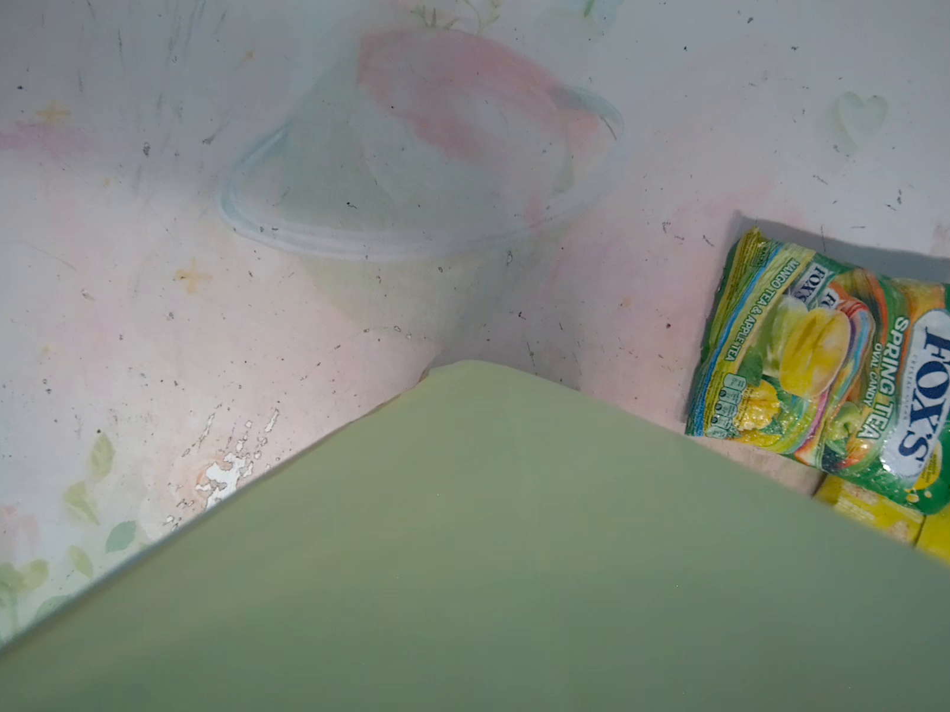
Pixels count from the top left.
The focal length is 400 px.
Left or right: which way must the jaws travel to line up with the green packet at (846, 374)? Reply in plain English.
My answer: right.
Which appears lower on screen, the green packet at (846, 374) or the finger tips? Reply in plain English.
The finger tips are lower in the photo.
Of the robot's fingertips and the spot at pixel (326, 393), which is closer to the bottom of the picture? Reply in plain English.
The robot's fingertips are nearer the bottom of the picture than the spot at pixel (326, 393).
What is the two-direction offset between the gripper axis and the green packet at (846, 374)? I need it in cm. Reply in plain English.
Shift 20.9 centimetres right and 2.3 centimetres down.
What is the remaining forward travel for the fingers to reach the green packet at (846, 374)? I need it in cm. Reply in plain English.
Roughly 15.4 centimetres.
